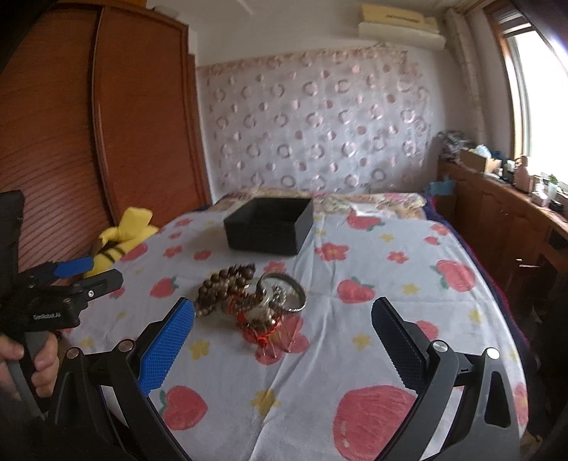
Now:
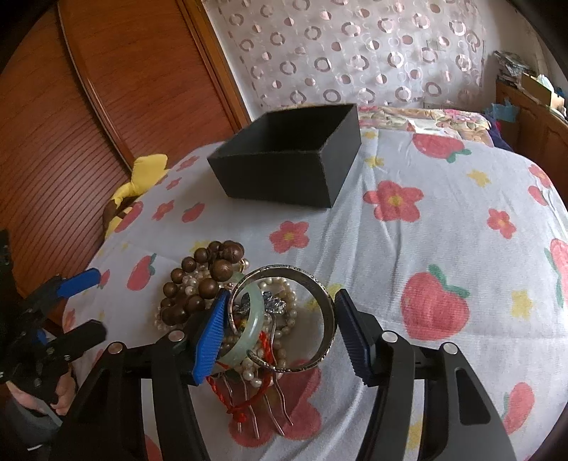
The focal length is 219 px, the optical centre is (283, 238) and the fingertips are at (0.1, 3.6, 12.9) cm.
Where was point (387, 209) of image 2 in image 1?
[328, 255]
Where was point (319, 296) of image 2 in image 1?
[297, 287]
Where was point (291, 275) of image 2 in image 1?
[283, 277]
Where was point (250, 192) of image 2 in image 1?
[247, 245]
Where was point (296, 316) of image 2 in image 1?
[286, 298]
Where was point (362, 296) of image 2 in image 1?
[317, 288]
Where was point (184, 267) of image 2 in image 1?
[212, 279]
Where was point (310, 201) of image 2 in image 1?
[284, 252]
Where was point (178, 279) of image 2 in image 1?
[209, 285]
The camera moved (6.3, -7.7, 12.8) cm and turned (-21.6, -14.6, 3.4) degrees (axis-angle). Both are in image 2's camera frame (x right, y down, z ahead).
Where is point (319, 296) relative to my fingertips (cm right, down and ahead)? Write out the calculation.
Same point in image 1: (297, 287)
Lens distortion: small
Without the rotation = (297, 287) rotated by (21.6, 14.6, -3.4) degrees = (356, 201)
Parallax in y = 201 - 296 = -95 px
Pixels from centre = 201 - 238 = -37 px
Depth = (focal length * move down - pixels from centre * move ahead) / parallax = (219 * (-7.7) - (-37) * 12.8) / (-95) = (-1686.3 - (-473.6)) / (-95) = -1212.7 / (-95) = 12.8 cm
Right of the camera = (x - centre x) * depth / focal length = (319 - 283) * 12.8 / 219 = 2.1 cm
Down from the camera = (y - centre y) * depth / focal length = (296 - 238) * 12.8 / 219 = 3.4 cm
From the fingertips = (right, down, depth) - fingertips = (2.1, 3.4, 12.8) - (0.1, 3.6, 12.9) = (2.0, -0.2, -0.1) cm
Is that point where the fingertips would close? maybe
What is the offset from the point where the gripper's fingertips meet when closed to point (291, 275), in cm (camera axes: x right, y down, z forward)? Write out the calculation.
Same point in image 1: (283, 277)
Lens distortion: small
Without the rotation = (283, 277) rotated by (21.6, 14.6, -3.4) degrees = (341, 191)
Parallax in y = 191 - 275 = -84 px
Pixels from centre = 191 - 238 = -47 px
Depth = (focal length * move down - pixels from centre * move ahead) / parallax = (219 * (-7.7) - (-47) * 12.8) / (-84) = (-1686.3 - (-601.6)) / (-84) = -1084.7 / (-84) = 12.9 cm
Right of the camera = (x - centre x) * depth / focal length = (291 - 283) * 12.9 / 219 = 0.5 cm
Down from the camera = (y - centre y) * depth / focal length = (275 - 238) * 12.9 / 219 = 2.2 cm
From the fingertips = (right, down, depth) - fingertips = (0.5, 2.2, 12.9) - (0.1, 3.6, 12.9) = (0.4, -1.4, 0.0) cm
Is that point where the fingertips would close? maybe
